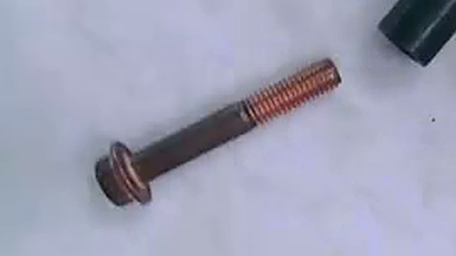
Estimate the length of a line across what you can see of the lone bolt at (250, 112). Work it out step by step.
Physical size ≈ 8.5 cm
Endpoints: (101, 188), (337, 69)
Size in the image = √((337 − 101)² + (188 − 69)²) = 264 px
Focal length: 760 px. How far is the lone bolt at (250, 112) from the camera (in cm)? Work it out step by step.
Depth = focal length × physical size ÷ size in the image = 760 × 8.5 ÷ 264 = 24.5 cm
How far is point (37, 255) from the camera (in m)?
0.253
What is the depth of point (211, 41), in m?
0.242
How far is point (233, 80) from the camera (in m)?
0.241
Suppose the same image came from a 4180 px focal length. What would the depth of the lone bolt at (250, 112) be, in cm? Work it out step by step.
Depth = focal length × physical size ÷ size in the image = 4180 × 8.5 ÷ 264 = 134.6 cm
